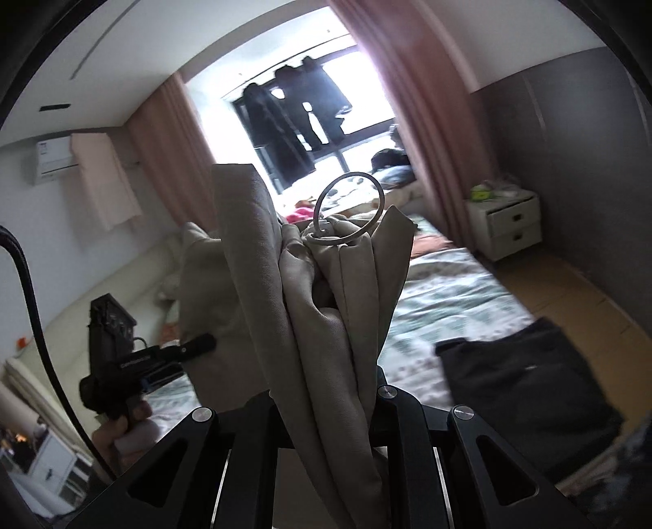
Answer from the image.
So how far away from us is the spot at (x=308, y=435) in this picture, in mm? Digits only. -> 70
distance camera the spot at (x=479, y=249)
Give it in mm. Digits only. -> 1456
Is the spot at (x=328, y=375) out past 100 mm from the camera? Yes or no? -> no
